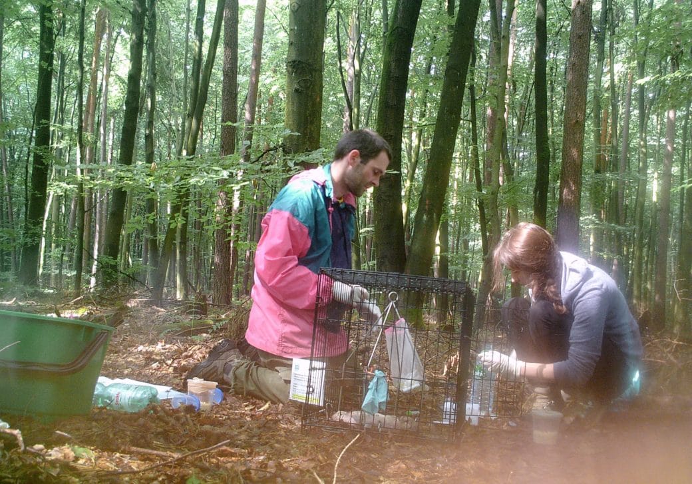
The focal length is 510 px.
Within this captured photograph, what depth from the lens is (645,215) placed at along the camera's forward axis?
2369cm

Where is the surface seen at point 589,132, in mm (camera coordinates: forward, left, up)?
(20797, -9864, 4441)

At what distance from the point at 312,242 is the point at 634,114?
2686cm

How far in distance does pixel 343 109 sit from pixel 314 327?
16345 millimetres

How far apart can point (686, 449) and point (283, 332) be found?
249 centimetres

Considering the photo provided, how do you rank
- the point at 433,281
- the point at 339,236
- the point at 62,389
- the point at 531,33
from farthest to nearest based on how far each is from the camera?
the point at 531,33 → the point at 339,236 → the point at 433,281 → the point at 62,389

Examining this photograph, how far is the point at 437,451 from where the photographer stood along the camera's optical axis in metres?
2.72

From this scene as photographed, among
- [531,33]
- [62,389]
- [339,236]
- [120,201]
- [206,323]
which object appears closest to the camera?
[62,389]

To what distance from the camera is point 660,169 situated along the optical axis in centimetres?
1977

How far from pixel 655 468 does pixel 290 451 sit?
6.21 feet

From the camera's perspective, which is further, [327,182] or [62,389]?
[327,182]

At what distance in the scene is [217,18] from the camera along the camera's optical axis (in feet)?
29.2

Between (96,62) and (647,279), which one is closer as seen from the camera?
(96,62)

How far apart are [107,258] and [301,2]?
250 inches

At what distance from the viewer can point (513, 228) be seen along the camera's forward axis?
3072 mm

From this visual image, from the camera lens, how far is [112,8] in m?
9.06

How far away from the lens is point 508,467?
2555mm

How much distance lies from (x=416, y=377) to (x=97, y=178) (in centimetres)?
443

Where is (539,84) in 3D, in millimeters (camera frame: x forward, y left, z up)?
(8406, -3160, 2567)

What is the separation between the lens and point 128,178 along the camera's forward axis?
527 cm

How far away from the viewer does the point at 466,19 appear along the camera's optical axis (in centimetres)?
657

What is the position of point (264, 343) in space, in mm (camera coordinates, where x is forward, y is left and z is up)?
(3373, 535, -668)

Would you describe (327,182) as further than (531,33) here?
No
